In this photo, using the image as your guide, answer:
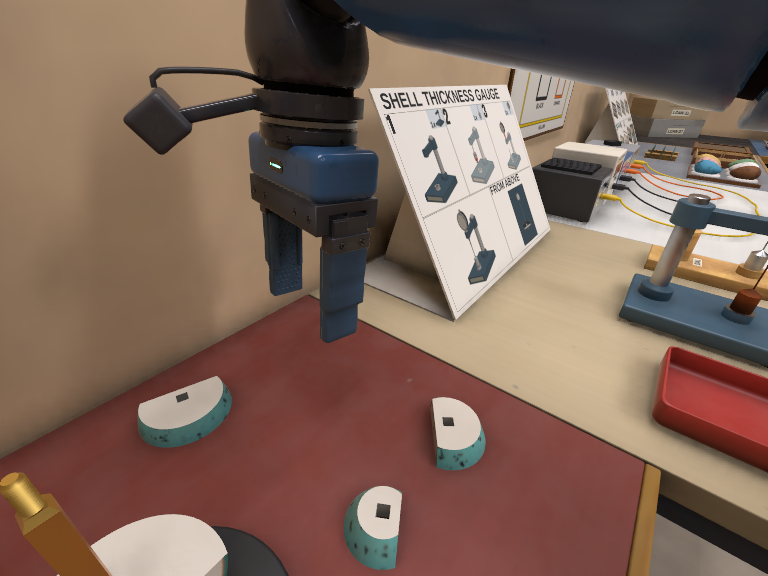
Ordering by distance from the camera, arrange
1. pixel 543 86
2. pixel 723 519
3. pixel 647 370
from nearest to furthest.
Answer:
pixel 723 519 < pixel 647 370 < pixel 543 86

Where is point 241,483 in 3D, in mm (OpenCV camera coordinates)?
(-113, 155, 293)

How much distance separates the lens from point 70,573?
12.6 cm

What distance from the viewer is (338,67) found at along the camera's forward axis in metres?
0.207

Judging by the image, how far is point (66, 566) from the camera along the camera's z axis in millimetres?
124

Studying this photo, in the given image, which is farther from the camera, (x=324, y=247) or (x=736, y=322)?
(x=736, y=322)

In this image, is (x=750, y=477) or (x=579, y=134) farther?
(x=579, y=134)

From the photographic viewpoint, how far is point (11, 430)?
0.307 m

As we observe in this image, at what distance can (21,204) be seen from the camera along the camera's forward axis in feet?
0.874

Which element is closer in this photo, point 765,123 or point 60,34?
point 765,123

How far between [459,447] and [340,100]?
27.3 centimetres

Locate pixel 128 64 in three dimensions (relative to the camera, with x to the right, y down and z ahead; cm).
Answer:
(-19.9, -17.4, 28.8)

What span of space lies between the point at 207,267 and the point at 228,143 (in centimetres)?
13.1

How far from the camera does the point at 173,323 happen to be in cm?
39.0

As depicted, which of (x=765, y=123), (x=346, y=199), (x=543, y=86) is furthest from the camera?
(x=543, y=86)

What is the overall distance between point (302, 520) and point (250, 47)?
0.310 metres

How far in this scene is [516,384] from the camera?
395 mm

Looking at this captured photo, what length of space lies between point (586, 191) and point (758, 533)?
0.664 metres

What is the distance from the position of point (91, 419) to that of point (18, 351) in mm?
88

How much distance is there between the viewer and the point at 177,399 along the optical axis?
1.140 feet

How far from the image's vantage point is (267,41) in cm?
19.4

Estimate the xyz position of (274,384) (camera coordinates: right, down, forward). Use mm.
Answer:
(-114, 100, 385)

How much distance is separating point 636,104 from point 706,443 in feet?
8.066
